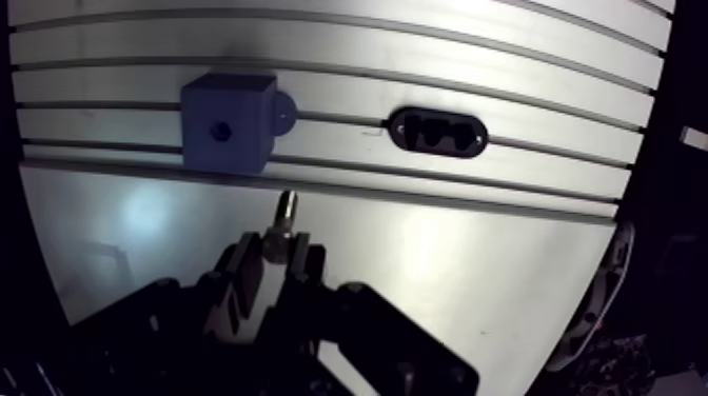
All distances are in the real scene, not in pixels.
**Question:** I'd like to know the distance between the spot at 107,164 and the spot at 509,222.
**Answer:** Around 0.480 meters.

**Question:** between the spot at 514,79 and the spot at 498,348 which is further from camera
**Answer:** The spot at 498,348.

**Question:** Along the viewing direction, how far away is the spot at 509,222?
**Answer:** Around 0.444 meters.

